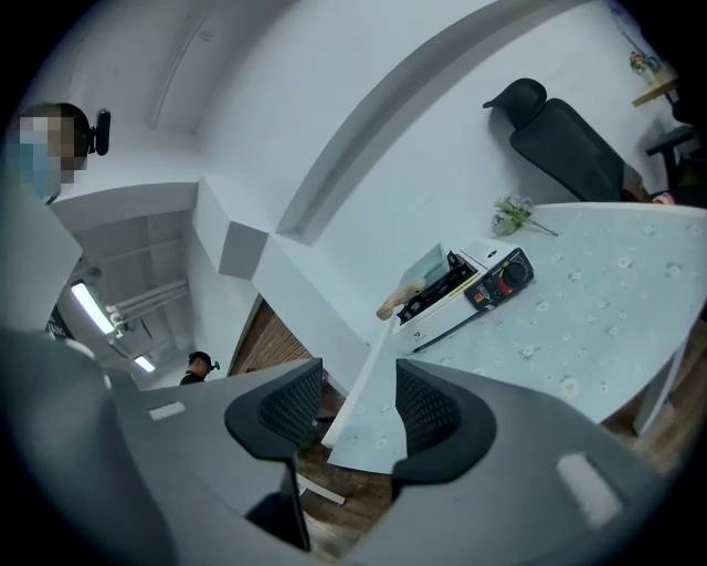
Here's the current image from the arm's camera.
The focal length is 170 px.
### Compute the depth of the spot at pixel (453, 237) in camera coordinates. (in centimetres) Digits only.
59.6

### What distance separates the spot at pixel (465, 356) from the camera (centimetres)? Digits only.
23.8

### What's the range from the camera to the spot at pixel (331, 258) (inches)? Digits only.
34.0

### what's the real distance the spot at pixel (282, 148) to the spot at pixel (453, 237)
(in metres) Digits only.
0.846

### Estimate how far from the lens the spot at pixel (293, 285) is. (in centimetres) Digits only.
78.7

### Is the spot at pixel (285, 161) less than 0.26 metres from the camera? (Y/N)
N

